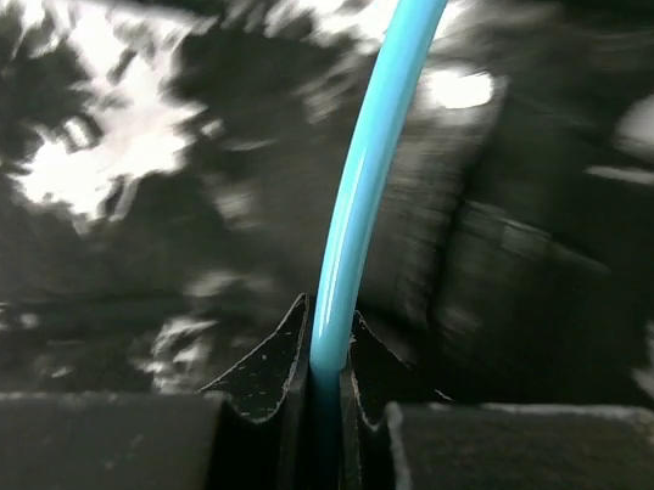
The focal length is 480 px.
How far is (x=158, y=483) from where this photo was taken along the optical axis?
0.031m

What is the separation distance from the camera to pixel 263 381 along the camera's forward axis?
3.26 inches

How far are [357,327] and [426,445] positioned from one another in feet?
0.269

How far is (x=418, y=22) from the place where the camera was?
0.073 m

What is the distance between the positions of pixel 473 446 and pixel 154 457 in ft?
0.070

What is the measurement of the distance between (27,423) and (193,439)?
1.2cm

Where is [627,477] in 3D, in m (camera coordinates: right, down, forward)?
(0.020, 0.015, 0.031)

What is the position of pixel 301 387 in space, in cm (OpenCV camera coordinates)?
(-0.4, 2.4, 8.2)

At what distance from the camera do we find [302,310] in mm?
127

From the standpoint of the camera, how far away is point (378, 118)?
3.03 inches

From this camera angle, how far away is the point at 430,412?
3.4 centimetres

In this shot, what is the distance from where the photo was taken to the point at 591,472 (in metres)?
0.031

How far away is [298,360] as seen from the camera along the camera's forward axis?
94 mm

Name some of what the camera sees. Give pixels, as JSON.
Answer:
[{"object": "thin blue hanger", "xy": [376, 142]}]
